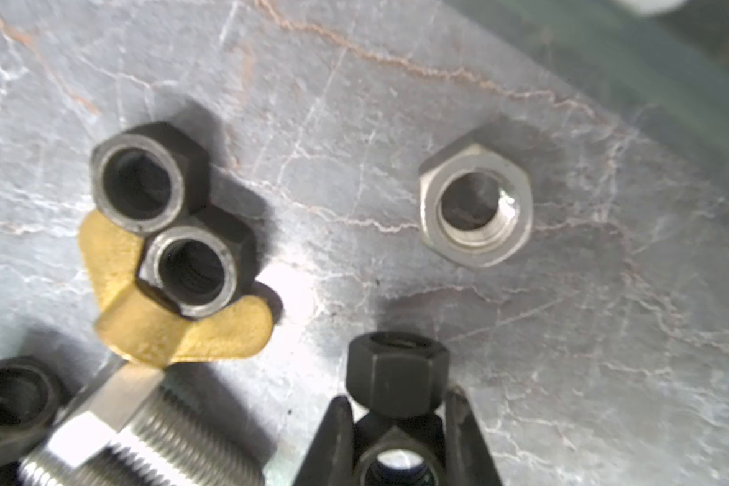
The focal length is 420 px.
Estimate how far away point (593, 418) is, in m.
0.111
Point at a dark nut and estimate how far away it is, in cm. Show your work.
Position in the image: (396, 377)
Opposite edges: (346, 371), (447, 379)
Apparent size = sqrt((447 - 346)**2 + (379 - 371)**2) = 101 px
Real size ~ 2.2 cm
Distance = focal length * real size / apparent size = 420 * 2.2 / 101 = 9.1 cm
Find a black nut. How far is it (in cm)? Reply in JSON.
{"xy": [400, 475], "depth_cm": 9.1}
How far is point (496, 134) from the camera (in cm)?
9.6
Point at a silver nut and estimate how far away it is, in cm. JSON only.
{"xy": [475, 237], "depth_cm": 9.5}
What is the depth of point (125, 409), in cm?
9.1
